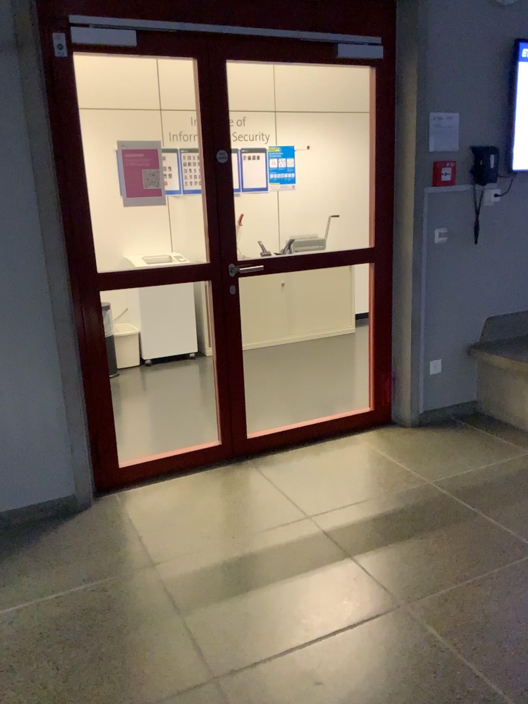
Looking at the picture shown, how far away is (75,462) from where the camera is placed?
295cm

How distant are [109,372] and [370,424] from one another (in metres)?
1.62

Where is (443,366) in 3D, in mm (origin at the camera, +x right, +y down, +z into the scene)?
(1116, 93, 3828)

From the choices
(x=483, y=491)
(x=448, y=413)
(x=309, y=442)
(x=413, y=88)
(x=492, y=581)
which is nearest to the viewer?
(x=492, y=581)

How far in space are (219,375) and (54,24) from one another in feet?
5.91

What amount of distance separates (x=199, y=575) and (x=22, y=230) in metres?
1.60

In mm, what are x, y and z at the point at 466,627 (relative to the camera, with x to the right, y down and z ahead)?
(677, 922, 2070)

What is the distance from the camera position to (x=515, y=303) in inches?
156

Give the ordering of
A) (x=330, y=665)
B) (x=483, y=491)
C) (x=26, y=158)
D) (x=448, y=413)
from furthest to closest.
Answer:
(x=448, y=413)
(x=483, y=491)
(x=26, y=158)
(x=330, y=665)

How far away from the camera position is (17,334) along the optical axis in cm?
269

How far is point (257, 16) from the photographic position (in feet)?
9.69

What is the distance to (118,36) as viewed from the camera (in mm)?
2670

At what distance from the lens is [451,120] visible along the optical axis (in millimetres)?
3445

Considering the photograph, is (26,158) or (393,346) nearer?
(26,158)

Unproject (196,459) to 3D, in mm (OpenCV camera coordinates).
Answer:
(-365, 584, 3343)

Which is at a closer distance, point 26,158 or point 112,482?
point 26,158

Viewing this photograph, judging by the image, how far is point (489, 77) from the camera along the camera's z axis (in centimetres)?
348

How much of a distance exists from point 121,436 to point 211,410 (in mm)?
694

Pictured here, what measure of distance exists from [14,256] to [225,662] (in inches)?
70.9

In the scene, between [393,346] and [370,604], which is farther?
[393,346]

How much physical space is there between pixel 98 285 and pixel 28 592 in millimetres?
1342

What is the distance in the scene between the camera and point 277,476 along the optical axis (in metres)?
3.20

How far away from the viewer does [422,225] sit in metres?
3.52
